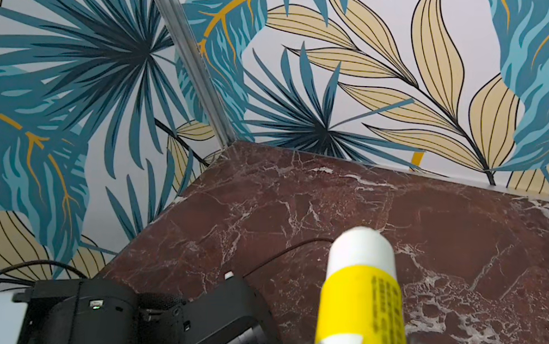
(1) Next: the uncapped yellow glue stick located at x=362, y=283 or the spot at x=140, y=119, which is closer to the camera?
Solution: uncapped yellow glue stick located at x=362, y=283
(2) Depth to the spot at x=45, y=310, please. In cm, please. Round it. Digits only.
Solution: 29
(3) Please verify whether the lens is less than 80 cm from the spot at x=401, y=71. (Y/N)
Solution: Y
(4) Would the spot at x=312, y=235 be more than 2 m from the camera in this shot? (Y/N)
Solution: N
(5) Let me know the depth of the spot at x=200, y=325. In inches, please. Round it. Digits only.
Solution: 12
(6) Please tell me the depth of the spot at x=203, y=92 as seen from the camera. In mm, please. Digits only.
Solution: 961
